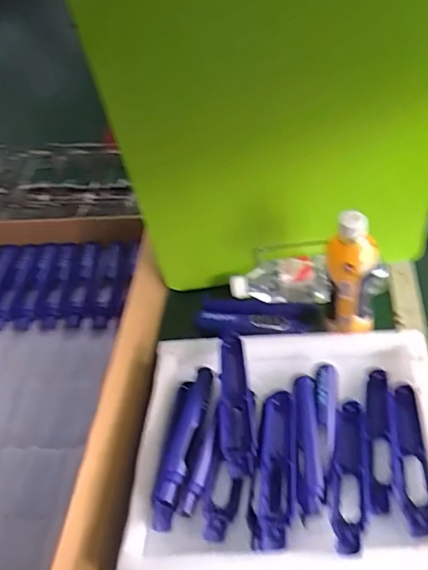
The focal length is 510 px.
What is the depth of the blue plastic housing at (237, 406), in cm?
61.9
